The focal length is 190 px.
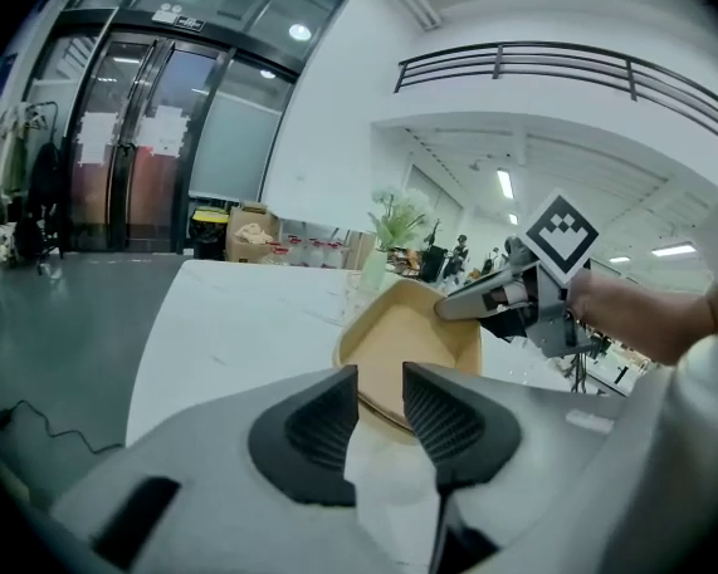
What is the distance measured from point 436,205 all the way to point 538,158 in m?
2.814

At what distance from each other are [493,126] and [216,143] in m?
3.468

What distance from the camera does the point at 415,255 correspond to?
172.55 inches

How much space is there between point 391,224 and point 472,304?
0.275 meters

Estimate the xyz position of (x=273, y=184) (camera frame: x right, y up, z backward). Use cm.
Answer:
(-108.8, 126.4, -208.5)

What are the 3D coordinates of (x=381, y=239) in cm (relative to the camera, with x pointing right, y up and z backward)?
(5.1, 11.0, -42.3)

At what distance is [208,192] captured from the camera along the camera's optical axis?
1868 mm

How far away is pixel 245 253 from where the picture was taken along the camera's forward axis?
1.548 m

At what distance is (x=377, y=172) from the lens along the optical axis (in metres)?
2.857

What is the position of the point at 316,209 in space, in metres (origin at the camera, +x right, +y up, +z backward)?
(-0.619, 1.098, -2.544)

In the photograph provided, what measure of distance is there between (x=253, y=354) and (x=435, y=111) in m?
2.719

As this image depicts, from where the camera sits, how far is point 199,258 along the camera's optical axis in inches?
71.63

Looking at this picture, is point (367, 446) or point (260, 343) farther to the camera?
point (260, 343)

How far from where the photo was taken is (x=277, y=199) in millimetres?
2195

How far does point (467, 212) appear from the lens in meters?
4.701

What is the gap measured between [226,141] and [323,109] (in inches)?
50.76

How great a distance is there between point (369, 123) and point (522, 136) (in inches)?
84.49

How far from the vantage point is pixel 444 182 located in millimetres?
3981

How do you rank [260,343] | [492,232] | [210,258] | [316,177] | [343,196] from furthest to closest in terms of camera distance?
1. [492,232]
2. [343,196]
3. [316,177]
4. [210,258]
5. [260,343]

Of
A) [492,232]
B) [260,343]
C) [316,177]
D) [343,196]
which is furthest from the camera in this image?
[492,232]

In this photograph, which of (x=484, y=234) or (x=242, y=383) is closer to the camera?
(x=242, y=383)

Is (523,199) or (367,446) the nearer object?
(367,446)

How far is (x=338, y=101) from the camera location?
1909 millimetres
